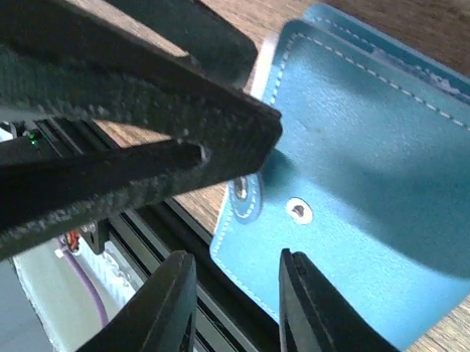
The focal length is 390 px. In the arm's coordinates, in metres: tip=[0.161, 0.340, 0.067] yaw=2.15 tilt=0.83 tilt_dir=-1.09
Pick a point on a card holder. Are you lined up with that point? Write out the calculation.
Card holder: pixel (407, 177)
Going straight down, the gripper lands at: (318, 223)
Offset right in the image ≈ 0.022 m
Offset up in the image ≈ 0.023 m
Image right, in the arm's axes = (cos(yaw), sin(yaw)) = (cos(2.15), sin(2.15)) = (-0.547, 0.837)
Image up, in the arm's axes = (-sin(yaw), cos(yaw)) = (-0.837, -0.547)
Move = offset right × image right + offset up × image up = 0.022 × (-0.547, 0.837) + 0.023 × (-0.837, -0.547) = (-0.031, 0.006) m
Goal = tip + move = (0.161, 0.340) + (-0.031, 0.006) = (0.130, 0.346) m
Distance to move = √((-0.031)² + 0.006²) = 0.032 m
Lined up (within 0.02 m)? 0.032 ≥ 0.02, so no
